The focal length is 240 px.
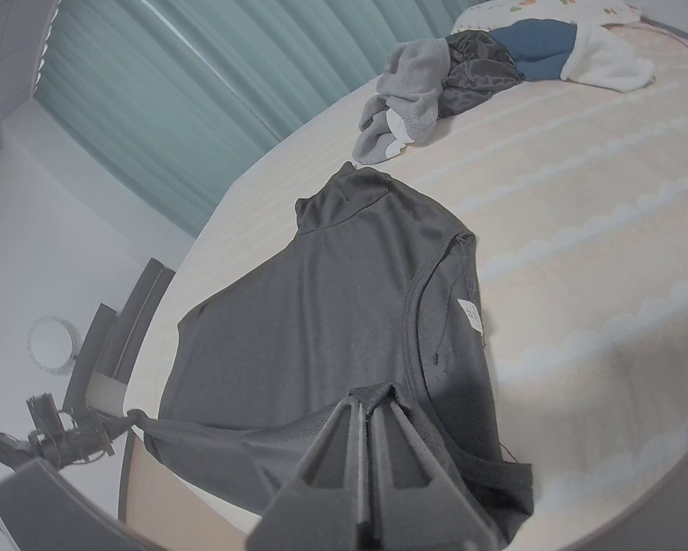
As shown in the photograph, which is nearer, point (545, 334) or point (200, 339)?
point (545, 334)

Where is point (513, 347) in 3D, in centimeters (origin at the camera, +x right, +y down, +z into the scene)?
(10.8, 4.6, 12.6)

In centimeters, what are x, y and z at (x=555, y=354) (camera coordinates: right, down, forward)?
(12.7, 4.8, 10.6)

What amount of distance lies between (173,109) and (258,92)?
28.11 inches

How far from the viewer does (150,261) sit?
6.507 feet

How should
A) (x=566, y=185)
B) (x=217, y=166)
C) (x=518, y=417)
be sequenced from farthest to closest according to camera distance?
(x=217, y=166) → (x=566, y=185) → (x=518, y=417)

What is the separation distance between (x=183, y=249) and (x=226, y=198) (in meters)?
1.570

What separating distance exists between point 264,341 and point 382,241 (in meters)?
0.186

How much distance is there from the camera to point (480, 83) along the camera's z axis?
28.0 centimetres

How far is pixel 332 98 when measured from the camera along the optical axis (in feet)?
4.163

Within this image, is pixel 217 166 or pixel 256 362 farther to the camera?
pixel 217 166

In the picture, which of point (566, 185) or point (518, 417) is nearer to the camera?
point (518, 417)

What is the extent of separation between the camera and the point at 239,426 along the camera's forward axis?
22.2 cm

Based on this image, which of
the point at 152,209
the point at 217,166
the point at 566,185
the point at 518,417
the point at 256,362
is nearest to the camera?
the point at 518,417

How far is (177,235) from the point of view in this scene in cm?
229.9

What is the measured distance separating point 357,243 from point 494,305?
16.5 centimetres

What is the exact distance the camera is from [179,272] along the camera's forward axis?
0.979 metres

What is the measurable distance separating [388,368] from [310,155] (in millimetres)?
645

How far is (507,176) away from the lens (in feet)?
0.637

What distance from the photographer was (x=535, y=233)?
0.150 meters

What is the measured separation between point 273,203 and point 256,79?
1.267 meters

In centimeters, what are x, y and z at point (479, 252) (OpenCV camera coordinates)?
(11.1, -1.9, 17.6)

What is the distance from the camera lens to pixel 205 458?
0.737ft
